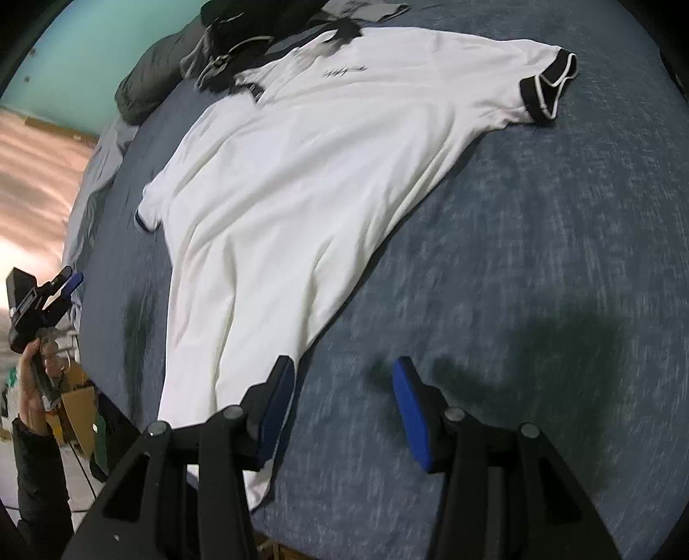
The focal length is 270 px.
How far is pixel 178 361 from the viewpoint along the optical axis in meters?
0.259

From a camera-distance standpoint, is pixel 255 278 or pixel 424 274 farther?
pixel 255 278

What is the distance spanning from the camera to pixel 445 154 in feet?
0.539

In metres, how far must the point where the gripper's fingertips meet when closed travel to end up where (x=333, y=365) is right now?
0.055

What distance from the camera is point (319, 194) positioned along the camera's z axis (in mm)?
207

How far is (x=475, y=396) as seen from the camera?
133 mm

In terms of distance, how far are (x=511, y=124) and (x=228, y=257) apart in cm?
28.6

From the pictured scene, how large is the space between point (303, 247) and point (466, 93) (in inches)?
7.67

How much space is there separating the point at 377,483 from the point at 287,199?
24.0cm

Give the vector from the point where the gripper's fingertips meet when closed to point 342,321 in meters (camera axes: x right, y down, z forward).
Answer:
(-0.003, -0.019, 0.057)

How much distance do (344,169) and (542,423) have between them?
0.230 m

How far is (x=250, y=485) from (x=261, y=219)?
0.801 ft

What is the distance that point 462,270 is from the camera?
15.6 cm

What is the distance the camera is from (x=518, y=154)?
146 mm

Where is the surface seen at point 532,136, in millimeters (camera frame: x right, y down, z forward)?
(147, -126, 140)

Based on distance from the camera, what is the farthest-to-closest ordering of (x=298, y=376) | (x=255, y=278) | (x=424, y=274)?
(x=255, y=278), (x=298, y=376), (x=424, y=274)

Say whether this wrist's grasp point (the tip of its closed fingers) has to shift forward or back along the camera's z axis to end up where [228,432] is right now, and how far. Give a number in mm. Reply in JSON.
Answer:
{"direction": "back", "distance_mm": 65}

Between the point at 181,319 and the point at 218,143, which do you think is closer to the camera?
the point at 181,319

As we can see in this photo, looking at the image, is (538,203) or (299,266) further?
(299,266)

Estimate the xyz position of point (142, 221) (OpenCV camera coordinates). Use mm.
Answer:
(-371, -138, 367)

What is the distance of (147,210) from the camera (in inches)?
14.34

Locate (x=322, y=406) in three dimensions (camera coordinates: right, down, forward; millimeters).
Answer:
(-16, 79, 179)

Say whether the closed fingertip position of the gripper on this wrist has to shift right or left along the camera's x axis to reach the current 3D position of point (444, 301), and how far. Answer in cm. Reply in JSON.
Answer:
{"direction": "right", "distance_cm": 6.1}

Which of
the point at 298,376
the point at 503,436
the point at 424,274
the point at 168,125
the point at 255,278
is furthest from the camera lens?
the point at 168,125

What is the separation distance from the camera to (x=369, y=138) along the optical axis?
0.636 feet

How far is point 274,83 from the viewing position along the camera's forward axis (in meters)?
0.281

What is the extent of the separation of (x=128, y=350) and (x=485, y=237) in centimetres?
56.6
